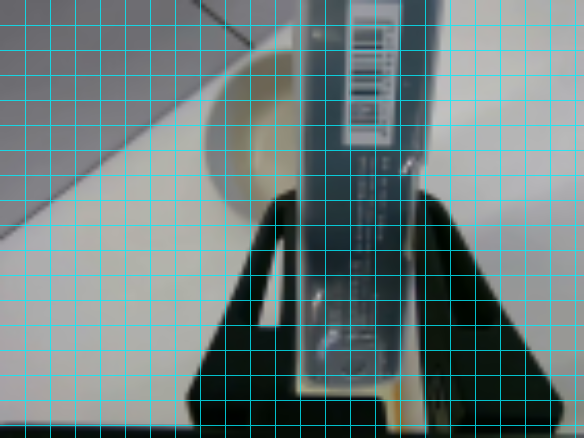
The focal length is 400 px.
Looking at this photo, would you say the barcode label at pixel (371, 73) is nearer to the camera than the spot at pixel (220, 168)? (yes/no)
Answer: yes
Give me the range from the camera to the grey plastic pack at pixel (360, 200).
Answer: about 11.5 centimeters
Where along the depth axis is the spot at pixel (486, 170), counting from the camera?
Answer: about 26.4 centimeters
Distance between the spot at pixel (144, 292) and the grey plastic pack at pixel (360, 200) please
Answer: about 33.3 centimeters
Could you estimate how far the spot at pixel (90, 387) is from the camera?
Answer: about 41.5 centimeters
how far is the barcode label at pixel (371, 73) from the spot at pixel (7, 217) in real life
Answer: about 45.4 centimeters
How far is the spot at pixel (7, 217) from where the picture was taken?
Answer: about 42.8 centimeters
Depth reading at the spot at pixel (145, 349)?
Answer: about 39.1 centimeters
